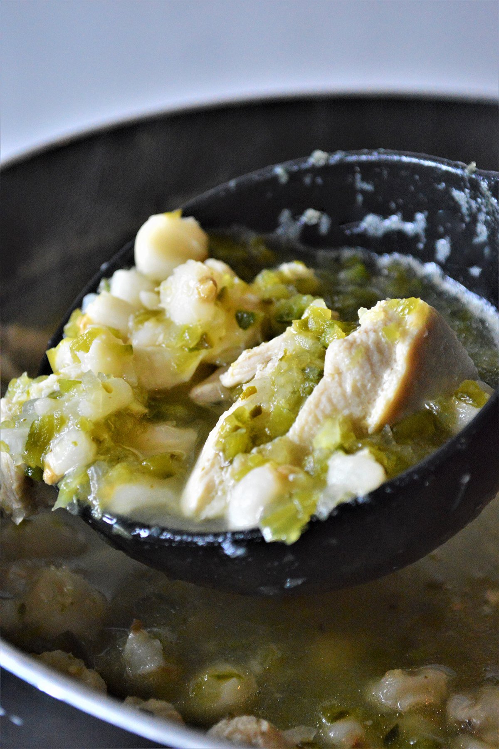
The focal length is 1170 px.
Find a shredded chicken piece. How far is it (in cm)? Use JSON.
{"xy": [385, 370], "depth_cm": 20.5}
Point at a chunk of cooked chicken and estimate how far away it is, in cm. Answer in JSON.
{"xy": [254, 404], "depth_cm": 20.7}
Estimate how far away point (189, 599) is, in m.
0.236
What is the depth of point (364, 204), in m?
0.265
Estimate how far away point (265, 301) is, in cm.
24.1
